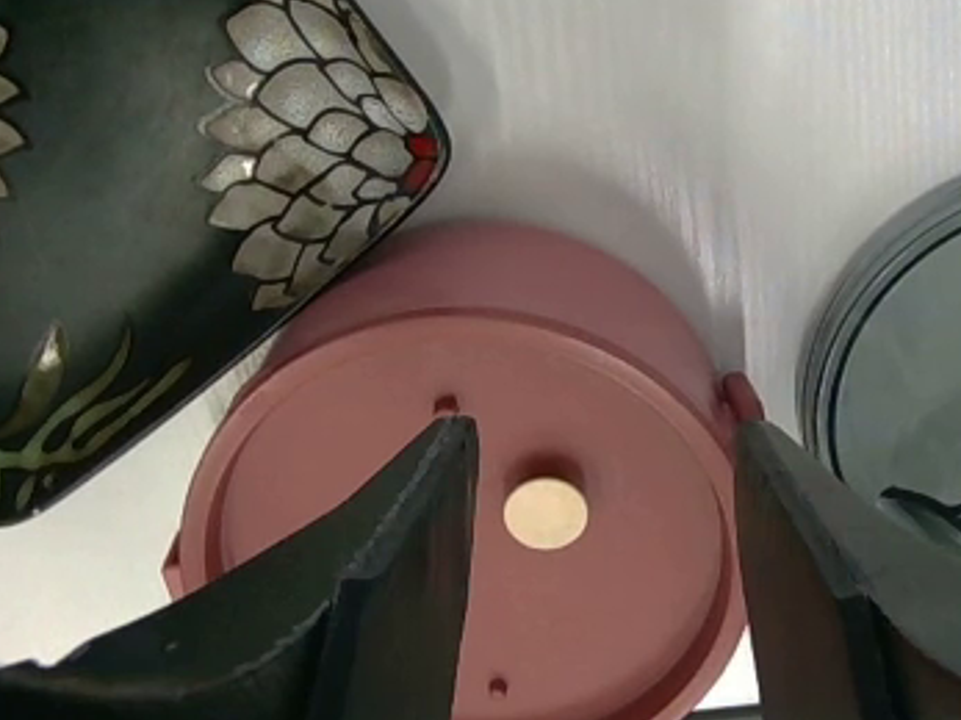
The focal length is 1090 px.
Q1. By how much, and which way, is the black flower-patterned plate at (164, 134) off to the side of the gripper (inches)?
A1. 4.7 to the left

